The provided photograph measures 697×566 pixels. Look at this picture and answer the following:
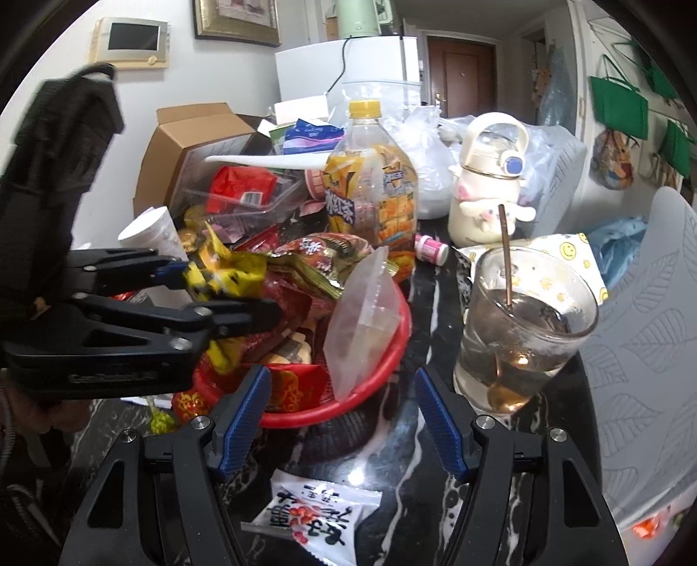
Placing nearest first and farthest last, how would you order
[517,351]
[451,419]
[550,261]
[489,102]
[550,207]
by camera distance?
[451,419], [517,351], [550,261], [550,207], [489,102]

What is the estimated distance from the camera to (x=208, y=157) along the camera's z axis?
39.1 cm

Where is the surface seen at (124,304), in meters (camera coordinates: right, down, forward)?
(-0.090, 0.003, 0.084)

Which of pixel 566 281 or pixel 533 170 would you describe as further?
pixel 533 170

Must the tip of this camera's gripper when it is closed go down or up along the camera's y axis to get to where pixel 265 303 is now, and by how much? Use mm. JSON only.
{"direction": "up", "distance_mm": 33}

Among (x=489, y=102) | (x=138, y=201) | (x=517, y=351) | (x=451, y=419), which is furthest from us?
(x=489, y=102)

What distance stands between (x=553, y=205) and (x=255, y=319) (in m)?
0.480

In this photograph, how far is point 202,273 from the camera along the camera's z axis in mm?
129

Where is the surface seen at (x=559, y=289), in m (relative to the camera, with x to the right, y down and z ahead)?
(0.148, -0.005, 0.139)

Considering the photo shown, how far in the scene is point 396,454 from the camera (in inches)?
6.52

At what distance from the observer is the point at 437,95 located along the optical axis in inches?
102.09

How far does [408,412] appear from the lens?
0.624 feet

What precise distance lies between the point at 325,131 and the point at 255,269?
1.480 feet

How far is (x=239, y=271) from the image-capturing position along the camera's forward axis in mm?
127

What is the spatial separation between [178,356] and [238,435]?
3.3 centimetres

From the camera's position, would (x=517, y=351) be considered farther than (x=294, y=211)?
No

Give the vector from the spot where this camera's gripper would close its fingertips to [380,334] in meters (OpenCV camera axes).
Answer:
(0.021, -0.015, 0.025)

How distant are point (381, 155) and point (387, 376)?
0.179 metres

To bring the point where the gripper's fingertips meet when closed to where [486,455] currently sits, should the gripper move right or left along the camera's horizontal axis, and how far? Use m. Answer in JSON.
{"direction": "right", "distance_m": 0.041}

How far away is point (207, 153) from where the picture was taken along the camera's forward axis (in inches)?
15.76

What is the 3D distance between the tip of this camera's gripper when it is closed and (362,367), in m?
0.022

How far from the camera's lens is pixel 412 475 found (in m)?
0.152

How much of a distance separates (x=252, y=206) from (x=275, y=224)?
0.174 feet

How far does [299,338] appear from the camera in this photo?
0.733ft

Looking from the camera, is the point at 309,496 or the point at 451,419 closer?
the point at 451,419

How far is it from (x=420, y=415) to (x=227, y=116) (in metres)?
0.645

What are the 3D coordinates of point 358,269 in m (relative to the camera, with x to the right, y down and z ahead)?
(0.010, -0.018, 0.167)
